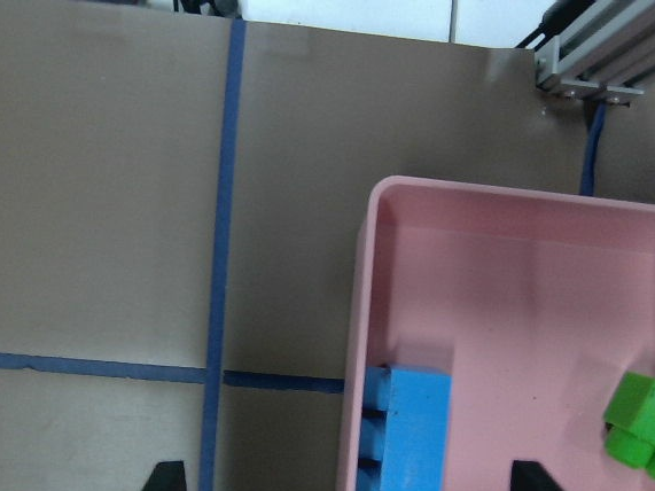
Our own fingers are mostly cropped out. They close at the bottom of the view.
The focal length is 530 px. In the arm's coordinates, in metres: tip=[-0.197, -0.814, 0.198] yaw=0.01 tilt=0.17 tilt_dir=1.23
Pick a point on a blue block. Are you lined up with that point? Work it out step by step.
Blue block: pixel (407, 481)
Going straight down, the gripper lands at: (314, 376)
Gap right in the picture: about 0.054 m
Gap up in the picture: about -0.060 m
Picture right, in the arm's axes = (cos(yaw), sin(yaw)) = (cos(0.01), sin(0.01)) = (1.000, 0.010)
Picture up, in the arm's axes = (-sin(yaw), cos(yaw)) = (-0.010, 1.000)
Move = gap right * picture right + gap up * picture up = 0.054 * (1.000, 0.010) + (-0.060) * (-0.010, 1.000) = (0.055, -0.059) m
Goal = tip + move = (-0.197, -0.814) + (0.055, -0.059) = (-0.142, -0.873) m
Distance to move = sqrt(0.055^2 + (-0.059)^2) = 0.081 m
Lined up (within 0.02 m)? 0.081 >= 0.02, so no
